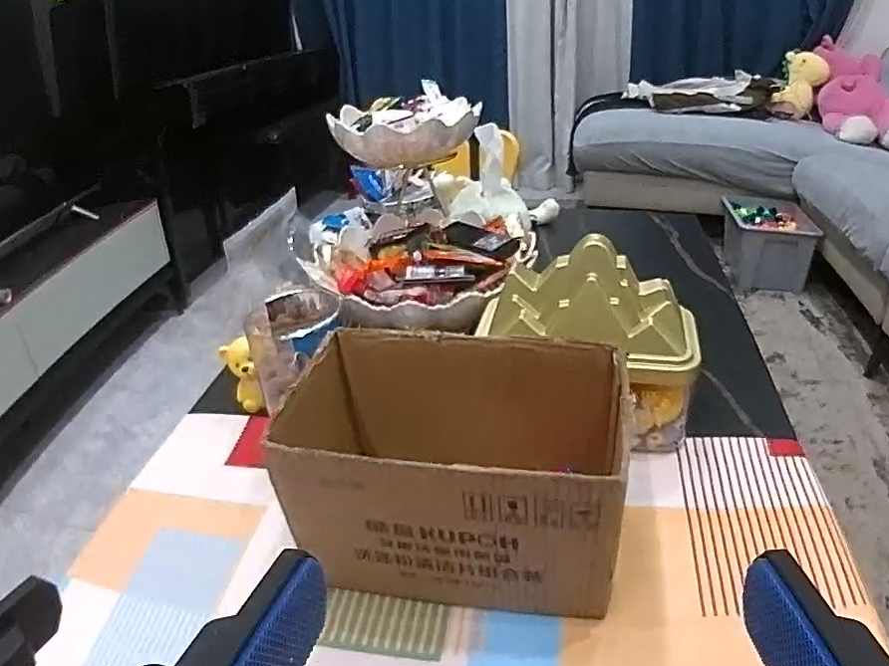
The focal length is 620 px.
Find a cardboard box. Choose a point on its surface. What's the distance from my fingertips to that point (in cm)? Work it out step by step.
Where the fingertips would meet: pixel (540, 551), depth ≈ 12.9 cm
Cardboard box: pixel (435, 468), depth ≈ 35.3 cm
Forward = object depth - fingertip depth = 35.3 - 12.9 = 22.4 cm
Right of the fingertips ≈ -6.0 cm
Down from the fingertips ≈ 1.3 cm
Total distance = √(forward² + right² + down²) = √(22.4² + (-6.0)² + 1.3²) = 23.2 cm
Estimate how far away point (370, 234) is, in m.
0.811
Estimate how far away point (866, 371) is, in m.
1.431
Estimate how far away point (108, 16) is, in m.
1.271
